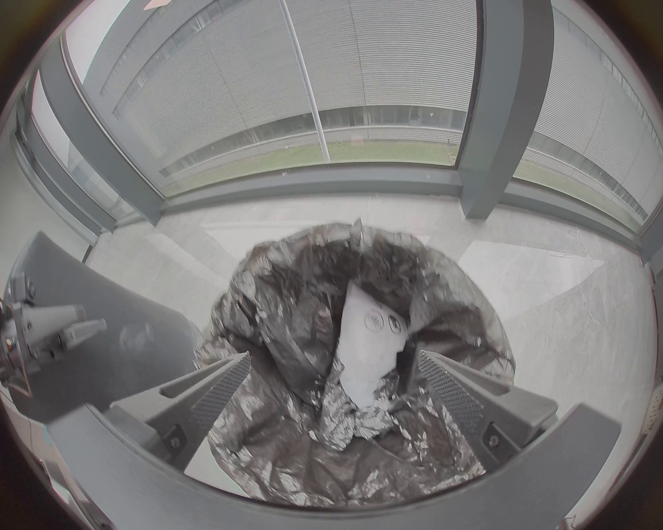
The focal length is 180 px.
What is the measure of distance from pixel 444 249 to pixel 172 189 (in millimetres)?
1229

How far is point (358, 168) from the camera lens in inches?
19.62

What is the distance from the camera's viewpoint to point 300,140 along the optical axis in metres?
0.471

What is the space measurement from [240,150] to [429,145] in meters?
0.602

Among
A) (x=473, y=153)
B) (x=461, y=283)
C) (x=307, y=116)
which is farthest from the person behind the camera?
(x=307, y=116)

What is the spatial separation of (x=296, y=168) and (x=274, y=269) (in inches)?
21.02

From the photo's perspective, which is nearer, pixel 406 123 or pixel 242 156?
pixel 406 123

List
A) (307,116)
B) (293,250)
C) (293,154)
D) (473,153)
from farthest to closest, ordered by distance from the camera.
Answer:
1. (293,154)
2. (307,116)
3. (473,153)
4. (293,250)

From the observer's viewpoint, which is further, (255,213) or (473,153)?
(255,213)

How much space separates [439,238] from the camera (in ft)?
1.283

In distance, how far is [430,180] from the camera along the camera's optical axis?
16.61 inches

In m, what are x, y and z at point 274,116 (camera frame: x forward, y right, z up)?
(0.406, -0.163, 0.428)

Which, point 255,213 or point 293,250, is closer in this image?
point 293,250

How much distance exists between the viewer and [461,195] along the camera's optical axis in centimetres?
41.0

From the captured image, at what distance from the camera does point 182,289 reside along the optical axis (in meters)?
0.487

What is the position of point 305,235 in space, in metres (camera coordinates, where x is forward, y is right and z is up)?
(0.151, -0.022, 0.026)

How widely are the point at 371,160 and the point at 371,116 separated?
0.439ft

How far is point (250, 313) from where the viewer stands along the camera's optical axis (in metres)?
0.146

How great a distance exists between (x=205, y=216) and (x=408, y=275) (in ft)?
2.633

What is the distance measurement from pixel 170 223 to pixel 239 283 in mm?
984

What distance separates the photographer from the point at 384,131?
1.324 ft

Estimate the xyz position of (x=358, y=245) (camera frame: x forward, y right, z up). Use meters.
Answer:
(0.142, 0.022, 0.016)

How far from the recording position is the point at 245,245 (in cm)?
51.0
